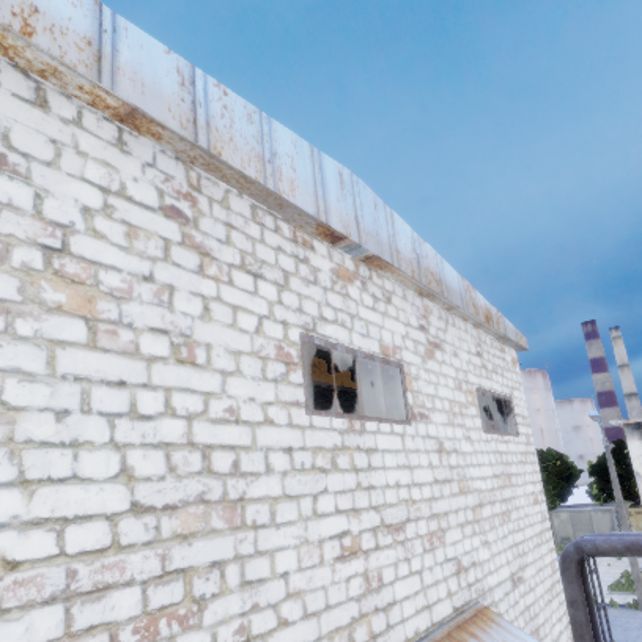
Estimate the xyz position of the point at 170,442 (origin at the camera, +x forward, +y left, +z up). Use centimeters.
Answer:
(426, 132, -107)

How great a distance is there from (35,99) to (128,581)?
389 centimetres

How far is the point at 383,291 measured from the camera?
28.4 ft

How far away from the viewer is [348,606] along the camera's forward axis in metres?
5.67

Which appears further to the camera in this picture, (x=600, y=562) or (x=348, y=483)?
(x=600, y=562)

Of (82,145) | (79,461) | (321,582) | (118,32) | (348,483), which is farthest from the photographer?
(348,483)

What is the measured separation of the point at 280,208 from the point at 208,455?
3.34 metres

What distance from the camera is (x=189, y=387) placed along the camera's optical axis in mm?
4612

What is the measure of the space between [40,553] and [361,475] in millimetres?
4242

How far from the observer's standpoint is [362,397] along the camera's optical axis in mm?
16968

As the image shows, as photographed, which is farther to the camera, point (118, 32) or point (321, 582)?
point (321, 582)

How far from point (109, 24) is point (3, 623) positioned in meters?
4.84

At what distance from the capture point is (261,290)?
5.91 metres

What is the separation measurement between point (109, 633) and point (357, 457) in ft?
12.7

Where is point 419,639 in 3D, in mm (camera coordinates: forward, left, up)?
(6726, -1351, -4413)

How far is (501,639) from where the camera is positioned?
7574mm

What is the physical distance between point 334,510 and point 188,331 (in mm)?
2859

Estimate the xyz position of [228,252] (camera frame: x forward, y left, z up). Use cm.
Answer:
(560, 103, 74)

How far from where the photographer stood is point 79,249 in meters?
4.06

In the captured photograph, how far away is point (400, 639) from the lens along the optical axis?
6361 millimetres

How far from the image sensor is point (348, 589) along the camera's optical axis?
5.75 m

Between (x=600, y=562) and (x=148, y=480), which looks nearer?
(x=148, y=480)

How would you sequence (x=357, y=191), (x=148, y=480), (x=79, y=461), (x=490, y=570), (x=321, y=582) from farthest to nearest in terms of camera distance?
(x=490, y=570), (x=357, y=191), (x=321, y=582), (x=148, y=480), (x=79, y=461)
